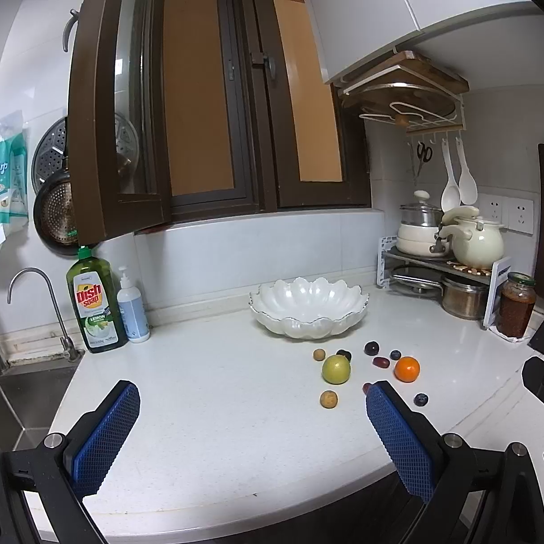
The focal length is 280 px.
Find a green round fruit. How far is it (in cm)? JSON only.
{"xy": [336, 366], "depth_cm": 41.9}
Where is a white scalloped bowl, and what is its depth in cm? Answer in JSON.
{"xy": [301, 309], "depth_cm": 71.3}
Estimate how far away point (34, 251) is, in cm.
56.5
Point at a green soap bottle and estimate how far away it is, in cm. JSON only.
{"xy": [90, 285], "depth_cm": 54.1}
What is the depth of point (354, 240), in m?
0.818
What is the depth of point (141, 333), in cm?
62.6
